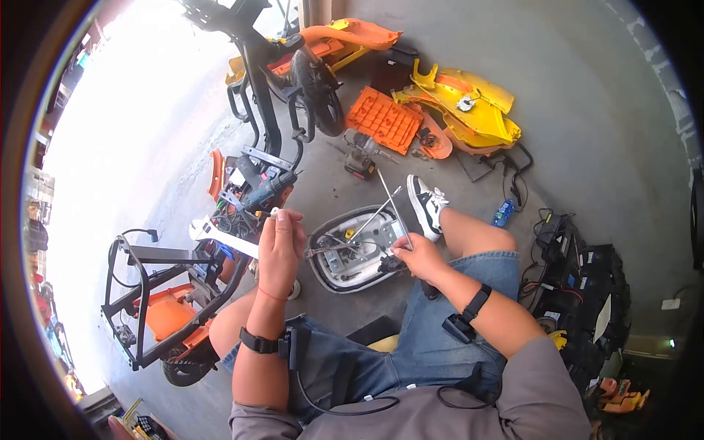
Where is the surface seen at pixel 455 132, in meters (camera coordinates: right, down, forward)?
(0.348, -0.345, 0.794)

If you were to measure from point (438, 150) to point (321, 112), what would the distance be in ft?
1.861

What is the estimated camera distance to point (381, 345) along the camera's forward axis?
544 mm

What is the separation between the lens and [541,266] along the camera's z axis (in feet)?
3.310

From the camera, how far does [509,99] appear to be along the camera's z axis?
72.4 cm

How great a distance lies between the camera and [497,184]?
1.081 metres

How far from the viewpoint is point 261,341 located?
268 mm

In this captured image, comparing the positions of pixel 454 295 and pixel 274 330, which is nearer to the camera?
pixel 274 330

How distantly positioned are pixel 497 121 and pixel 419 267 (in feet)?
2.508

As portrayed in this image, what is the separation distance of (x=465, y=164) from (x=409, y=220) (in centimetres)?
41.6

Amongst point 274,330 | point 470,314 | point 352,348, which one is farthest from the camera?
point 352,348

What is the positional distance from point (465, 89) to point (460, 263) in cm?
82.6

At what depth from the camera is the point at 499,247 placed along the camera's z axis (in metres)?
0.410

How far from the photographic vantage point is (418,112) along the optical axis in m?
1.021

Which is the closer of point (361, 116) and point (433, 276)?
point (433, 276)

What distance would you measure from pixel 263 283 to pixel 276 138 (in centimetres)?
52.7

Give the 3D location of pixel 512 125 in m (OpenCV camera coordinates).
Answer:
(0.669, -0.432, 0.814)

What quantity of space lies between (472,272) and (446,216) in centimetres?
36.7

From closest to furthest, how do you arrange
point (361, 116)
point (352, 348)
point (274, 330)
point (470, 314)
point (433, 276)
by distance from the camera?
point (274, 330)
point (470, 314)
point (433, 276)
point (352, 348)
point (361, 116)

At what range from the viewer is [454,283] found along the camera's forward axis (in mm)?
379

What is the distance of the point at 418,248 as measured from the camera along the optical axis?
44.2 centimetres

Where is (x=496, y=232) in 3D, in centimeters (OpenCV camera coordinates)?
(29.7, 3.0, 45.6)
